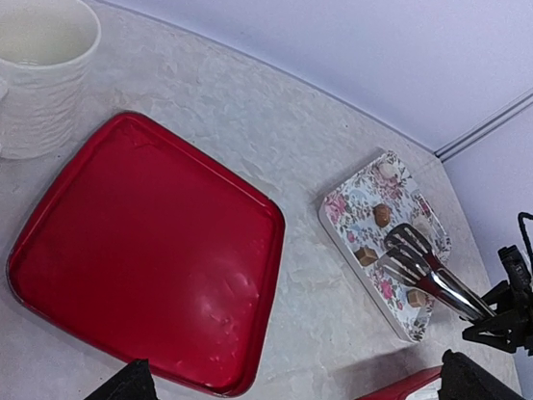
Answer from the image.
Would cropping away the left half of this picture keep the white ribbed mug in view?

no

If you slide a sheet of paper down over the printed photo from its top edge, which of the white ribbed mug or the red lid gets hidden first?

the white ribbed mug

If this photo were rotated a quarter turn counterclockwise, would the red lid end up above or below the white ribbed mug?

above

Would a gripper starting at the right edge of the image have less or more risk of hitting the red lid than one at the left edge?

less

